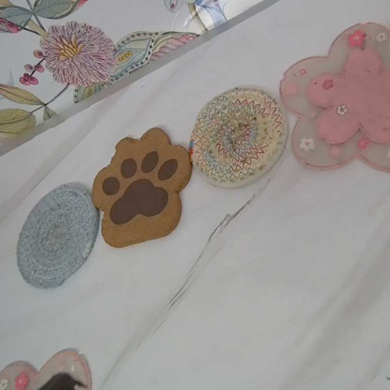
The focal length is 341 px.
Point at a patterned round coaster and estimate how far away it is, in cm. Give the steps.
Location: (240, 138)
Opposite edges: (239, 87), (239, 187)
Size in the image = 187 - 87 = 100 px
True size: about 10.6 cm
Depth = focal length * true size / size in the image = 341 * 10.6 / 100 = 36.1 cm
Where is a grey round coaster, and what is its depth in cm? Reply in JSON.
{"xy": [58, 234], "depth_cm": 37.7}
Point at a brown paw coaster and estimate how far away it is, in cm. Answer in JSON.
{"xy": [141, 189], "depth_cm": 35.7}
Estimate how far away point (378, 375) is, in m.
0.238
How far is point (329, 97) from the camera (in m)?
0.328
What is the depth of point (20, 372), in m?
0.332
